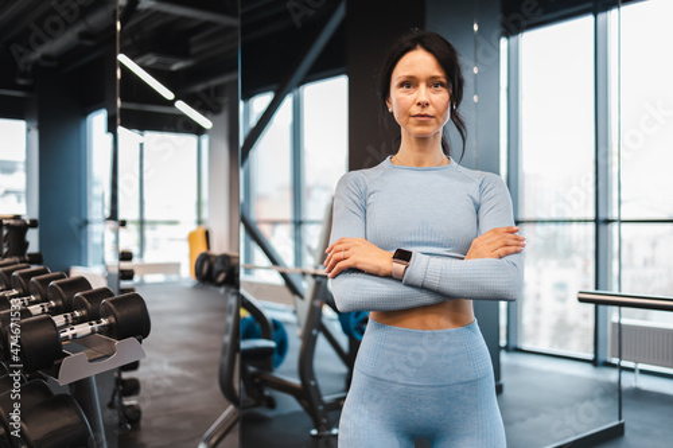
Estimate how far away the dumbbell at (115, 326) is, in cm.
157.4
